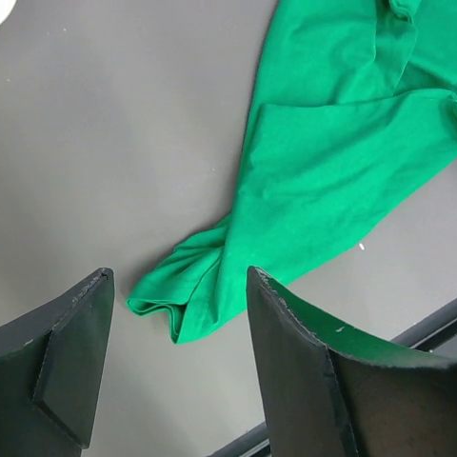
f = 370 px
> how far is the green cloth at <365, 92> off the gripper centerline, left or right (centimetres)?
Right by 18.0 cm
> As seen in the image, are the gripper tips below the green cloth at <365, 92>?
Yes
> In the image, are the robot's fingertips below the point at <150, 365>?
No
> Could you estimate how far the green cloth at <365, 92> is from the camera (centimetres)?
35.8 cm
